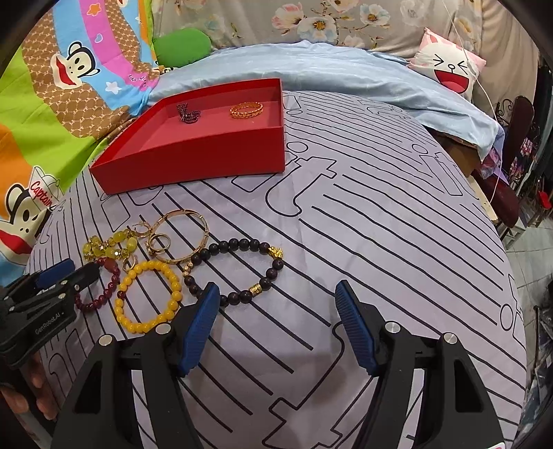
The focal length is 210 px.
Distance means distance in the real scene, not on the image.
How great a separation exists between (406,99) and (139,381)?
2.317ft

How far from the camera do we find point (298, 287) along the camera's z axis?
14.0 centimetres

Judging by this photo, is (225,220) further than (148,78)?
No

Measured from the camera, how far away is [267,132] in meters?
0.171

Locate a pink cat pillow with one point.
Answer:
(449,67)

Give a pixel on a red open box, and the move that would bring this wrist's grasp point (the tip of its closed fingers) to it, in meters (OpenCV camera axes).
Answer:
(194,162), offset (-0.084, -0.105, 0.064)

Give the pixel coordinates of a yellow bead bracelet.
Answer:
(149,297)

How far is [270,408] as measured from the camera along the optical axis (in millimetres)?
92

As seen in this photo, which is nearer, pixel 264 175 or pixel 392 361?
pixel 392 361

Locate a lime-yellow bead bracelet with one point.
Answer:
(107, 247)

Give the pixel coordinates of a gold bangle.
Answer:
[183, 235]

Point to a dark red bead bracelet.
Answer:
(100,297)

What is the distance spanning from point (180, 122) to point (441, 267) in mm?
435

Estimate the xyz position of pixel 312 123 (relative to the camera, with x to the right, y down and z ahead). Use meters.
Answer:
(0.050, -0.158, 0.279)

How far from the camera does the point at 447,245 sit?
14.5 centimetres

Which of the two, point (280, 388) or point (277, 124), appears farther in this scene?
point (277, 124)

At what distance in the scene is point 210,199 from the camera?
7.72 inches

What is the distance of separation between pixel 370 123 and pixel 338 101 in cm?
10.6

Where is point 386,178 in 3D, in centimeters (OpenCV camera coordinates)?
(11.4, -5.7, 19.9)

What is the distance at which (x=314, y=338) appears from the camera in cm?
11.8

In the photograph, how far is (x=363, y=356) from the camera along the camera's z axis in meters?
0.068

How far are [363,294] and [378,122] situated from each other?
28.7 centimetres

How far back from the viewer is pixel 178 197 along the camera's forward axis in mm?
202
